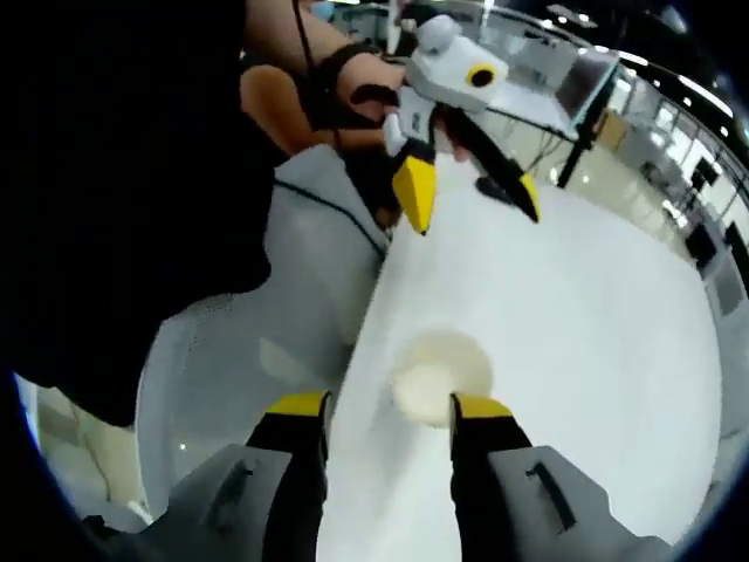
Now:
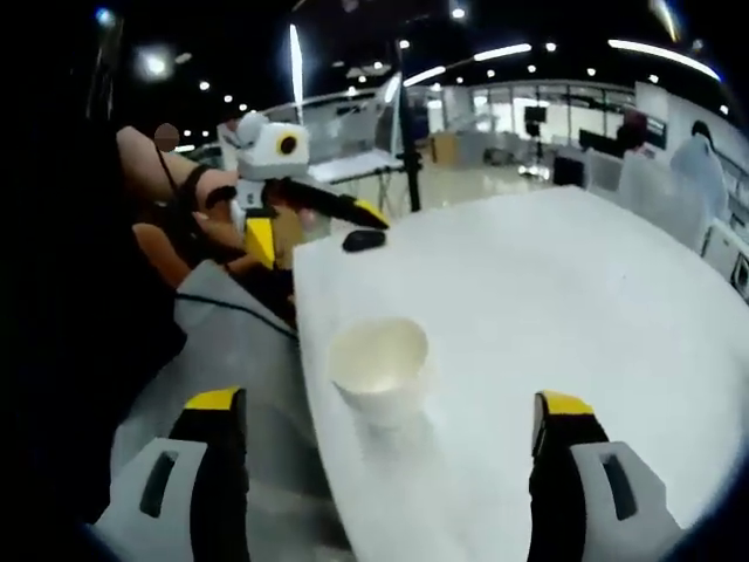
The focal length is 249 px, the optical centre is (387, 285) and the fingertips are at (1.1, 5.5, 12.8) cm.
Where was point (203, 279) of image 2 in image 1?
[311, 167]
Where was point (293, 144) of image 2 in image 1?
[486, 80]
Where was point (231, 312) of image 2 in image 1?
[329, 210]
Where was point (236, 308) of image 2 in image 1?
[337, 208]
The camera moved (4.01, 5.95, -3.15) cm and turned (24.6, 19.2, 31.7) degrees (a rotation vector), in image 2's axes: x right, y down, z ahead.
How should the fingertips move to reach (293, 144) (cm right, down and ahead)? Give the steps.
Same point in image 1: (486, 80)
Lens distortion: too large to triangulate
Depth ≈ 22.3 cm
Right of the camera ≈ -10.1 cm
Down from the camera ≈ -15.1 cm
Offset = (right, down, depth) - fingertips = (-10.1, -15.1, 22.3) - (1.1, 5.5, 12.8) = (-11.2, -20.6, 9.5) cm
Between the fingers? no
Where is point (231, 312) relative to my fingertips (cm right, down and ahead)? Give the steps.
Same point in image 1: (329, 210)
Lens distortion: too large to triangulate
Depth ≈ 26.3 cm
Right of the camera ≈ -19.3 cm
Down from the camera ≈ 3.3 cm
Offset = (right, down, depth) - fingertips = (-19.3, 3.3, 26.3) - (1.1, 5.5, 12.8) = (-20.4, -2.2, 13.5) cm
Between the fingers? no
